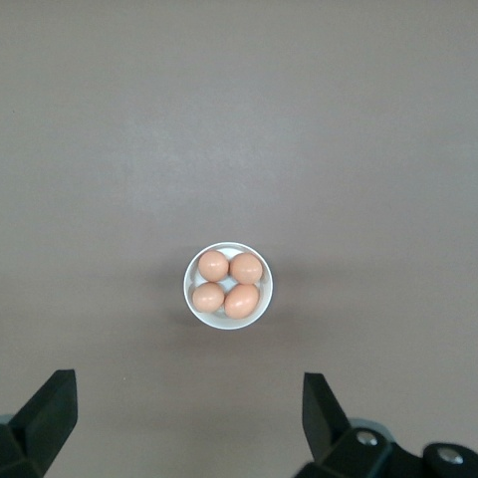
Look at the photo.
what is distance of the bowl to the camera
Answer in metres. 0.533
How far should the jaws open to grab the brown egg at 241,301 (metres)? 0.045
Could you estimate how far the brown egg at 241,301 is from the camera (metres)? 0.517
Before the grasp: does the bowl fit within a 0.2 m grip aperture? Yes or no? yes
